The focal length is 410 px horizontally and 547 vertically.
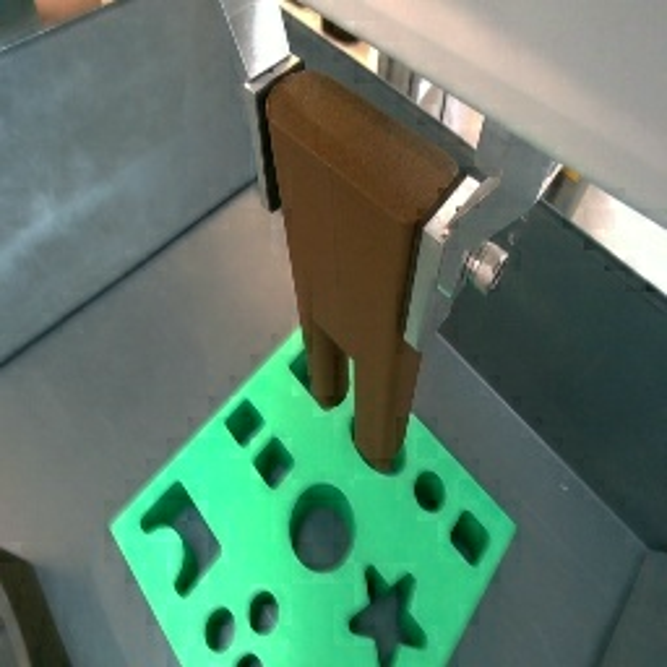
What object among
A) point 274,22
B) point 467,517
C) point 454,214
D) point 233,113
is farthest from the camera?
point 233,113

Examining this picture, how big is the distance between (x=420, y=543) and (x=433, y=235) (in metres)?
0.265

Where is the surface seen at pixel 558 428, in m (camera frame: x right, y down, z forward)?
(0.229, 0.070, 0.396)

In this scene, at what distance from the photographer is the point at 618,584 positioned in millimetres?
359

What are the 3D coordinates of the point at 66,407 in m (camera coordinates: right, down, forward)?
(-0.267, 0.058, 0.414)

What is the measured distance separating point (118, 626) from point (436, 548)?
0.266 meters

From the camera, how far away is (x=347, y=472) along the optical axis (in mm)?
347

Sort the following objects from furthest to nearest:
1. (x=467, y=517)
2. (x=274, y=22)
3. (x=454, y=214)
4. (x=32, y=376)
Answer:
(x=32, y=376) > (x=467, y=517) > (x=274, y=22) > (x=454, y=214)

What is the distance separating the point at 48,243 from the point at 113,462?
0.214m

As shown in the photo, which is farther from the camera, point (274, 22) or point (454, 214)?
point (274, 22)

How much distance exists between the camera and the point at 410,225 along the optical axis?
108 mm

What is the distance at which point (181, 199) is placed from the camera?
0.521m

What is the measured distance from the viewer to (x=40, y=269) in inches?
17.97

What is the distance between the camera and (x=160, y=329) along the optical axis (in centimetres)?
45.8

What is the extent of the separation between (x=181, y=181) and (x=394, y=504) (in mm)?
397

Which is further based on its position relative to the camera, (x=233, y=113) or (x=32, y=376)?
(x=233, y=113)

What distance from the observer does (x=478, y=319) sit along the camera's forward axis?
0.418 meters

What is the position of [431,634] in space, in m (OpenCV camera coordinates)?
(0.077, 0.166, 0.295)

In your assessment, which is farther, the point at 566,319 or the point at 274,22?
the point at 566,319

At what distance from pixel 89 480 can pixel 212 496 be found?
5.51 inches

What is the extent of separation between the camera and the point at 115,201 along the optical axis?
488 millimetres

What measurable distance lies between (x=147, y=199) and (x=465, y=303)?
389 millimetres

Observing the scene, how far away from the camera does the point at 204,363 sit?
1.448 feet
